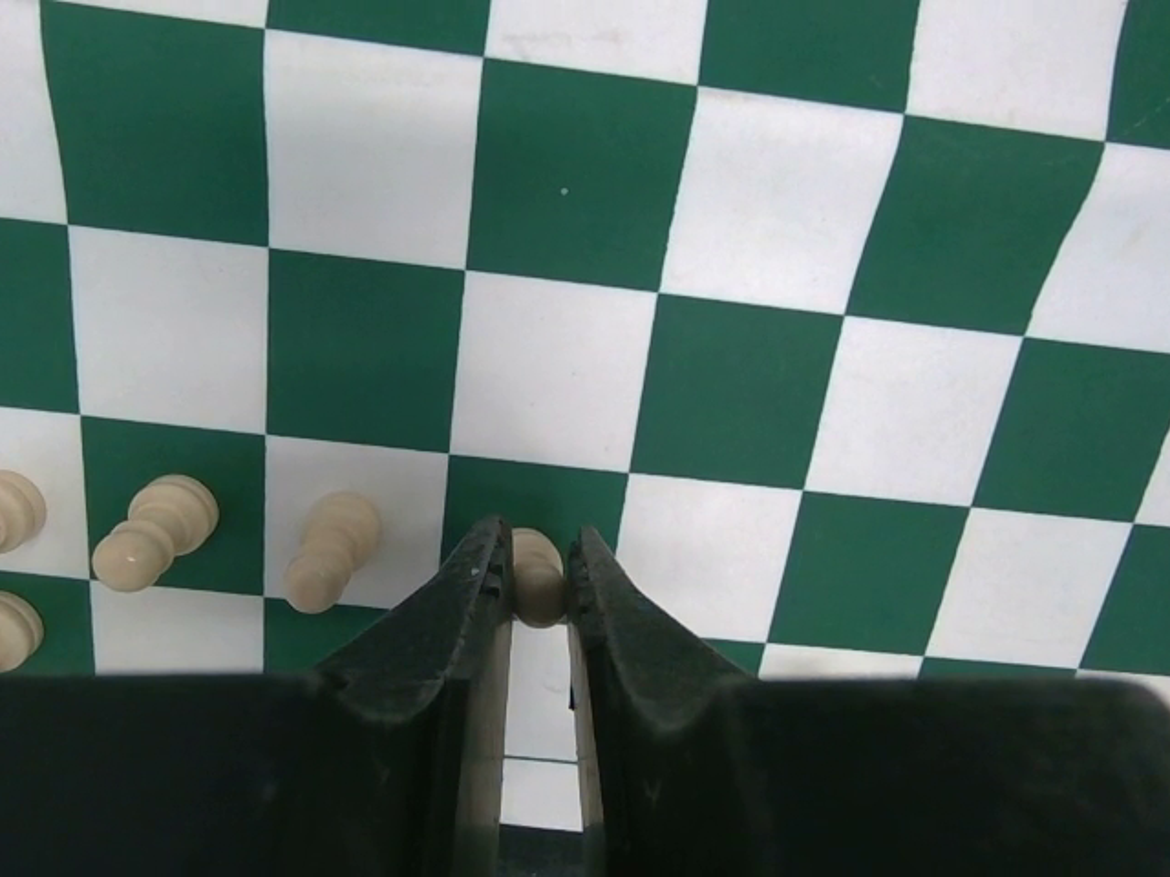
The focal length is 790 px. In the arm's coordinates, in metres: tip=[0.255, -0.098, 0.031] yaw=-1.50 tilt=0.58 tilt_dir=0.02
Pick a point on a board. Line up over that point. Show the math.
Board: pixel (814, 291)
Going straight down, the gripper lands at: (538, 540)
Offset right in the image: about 0.053 m
Offset up in the image: about 0.044 m
Image right, in the arm's axes = (cos(yaw), sin(yaw)) = (cos(-1.50), sin(-1.50)) = (0.071, -0.997)
Image up, in the arm's axes = (-sin(yaw), cos(yaw)) = (0.997, 0.071)
Move = offset right * image right + offset up * image up = 0.053 * (0.071, -0.997) + 0.044 * (0.997, 0.071) = (0.048, -0.050) m
New position = tip + move = (0.255, -0.098) + (0.048, -0.050) = (0.303, -0.148) m
Distance to move = sqrt(0.048^2 + (-0.050)^2) = 0.069 m
Lined up before the move (within 0.02 m)? 0.069 >= 0.02, so no
